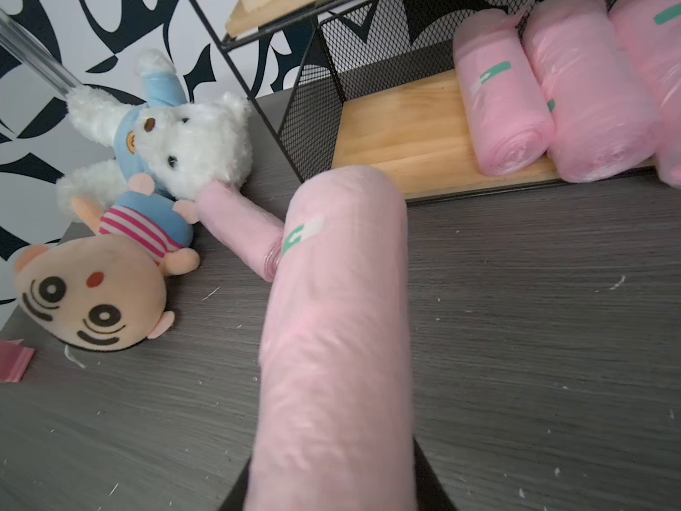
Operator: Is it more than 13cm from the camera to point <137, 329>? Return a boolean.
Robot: true
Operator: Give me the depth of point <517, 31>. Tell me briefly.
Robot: Maybe 23.5cm.
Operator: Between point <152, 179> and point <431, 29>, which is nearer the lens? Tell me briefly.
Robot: Point <152, 179>, I think.
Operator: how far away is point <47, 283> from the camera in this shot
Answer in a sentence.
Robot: Its depth is about 25.3cm.
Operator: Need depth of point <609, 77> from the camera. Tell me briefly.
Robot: 17.5cm or so.
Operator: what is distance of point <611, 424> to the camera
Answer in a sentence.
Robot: That's 14.7cm.
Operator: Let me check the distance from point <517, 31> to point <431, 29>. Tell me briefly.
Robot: 18.5cm
